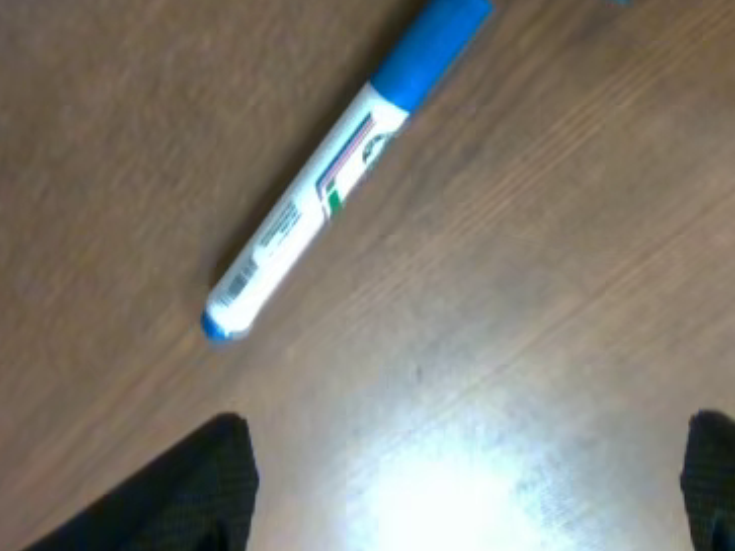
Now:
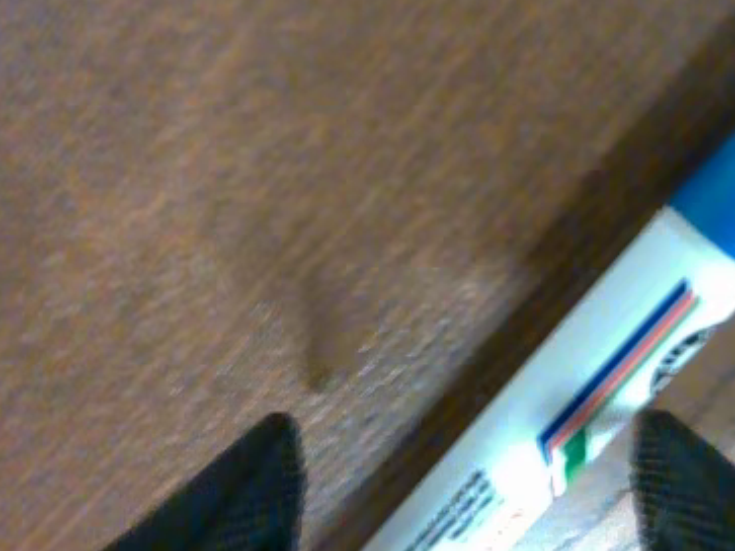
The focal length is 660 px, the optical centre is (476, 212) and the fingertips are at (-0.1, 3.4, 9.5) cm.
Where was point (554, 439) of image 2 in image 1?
[321, 185]
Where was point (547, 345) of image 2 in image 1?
[318, 144]
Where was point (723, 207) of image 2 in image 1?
[388, 81]
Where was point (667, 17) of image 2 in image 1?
out of view
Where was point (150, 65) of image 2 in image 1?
[115, 8]
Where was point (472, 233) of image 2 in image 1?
[287, 96]
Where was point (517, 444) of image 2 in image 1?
[306, 187]
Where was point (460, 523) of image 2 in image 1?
[284, 225]
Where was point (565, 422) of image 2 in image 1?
[325, 176]
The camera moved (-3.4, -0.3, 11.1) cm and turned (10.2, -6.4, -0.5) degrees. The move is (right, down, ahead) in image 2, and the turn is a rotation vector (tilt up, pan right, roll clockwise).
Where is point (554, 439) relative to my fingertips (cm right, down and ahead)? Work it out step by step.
Same point in image 1: (321, 185)
Lens distortion: small
With the camera's turn undone = (321, 185) rotated by (-10.2, 6.4, 0.5) degrees = (396, 302)
Disparity in x = 396 - 554 = -158 px
Pixels from centre = 396 - 476 = -80 px
Depth = (focal length * move right - pixels from centre * move ahead) / disparity = (660 * (-3.4) - (-80) * 11.1) / (-158) = (-2244 - (-888)) / (-158) = -1356 / (-158) = 8.6 cm
Right of the camera = (x - centre x) * depth / focal length = (554 - 476) * 8.6 / 660 = 1.0 cm
Down from the camera = (y - centre y) * depth / focal length = (439 - 212) * 8.6 / 660 = 3.0 cm
From the fingertips = (right, down, depth) - fingertips = (1.0, 3.0, 8.6) - (-0.1, 3.4, 9.5) = (1.1, -0.4, -0.9) cm
Between the fingers? yes
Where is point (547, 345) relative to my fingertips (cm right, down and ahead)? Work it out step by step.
Same point in image 1: (318, 144)
Lens distortion: small
With the camera's turn undone = (318, 144) rotated by (-10.2, 6.4, 0.5) degrees = (395, 261)
Disparity in x = 395 - 547 = -152 px
Pixels from centre = 395 - 476 = -81 px
Depth = (focal length * move right - pixels from centre * move ahead) / disparity = (660 * (-3.4) - (-81) * 11.1) / (-152) = (-2244 - (-899.1)) / (-152) = -1344.9 / (-152) = 8.8 cm
Right of the camera = (x - centre x) * depth / focal length = (547 - 476) * 8.8 / 660 = 0.9 cm
Down from the camera = (y - centre y) * depth / focal length = (345 - 212) * 8.8 / 660 = 1.8 cm
From the fingertips = (right, down, depth) - fingertips = (0.9, 1.8, 8.8) - (-0.1, 3.4, 9.5) = (1.0, -1.6, -0.7) cm
Between the fingers? maybe
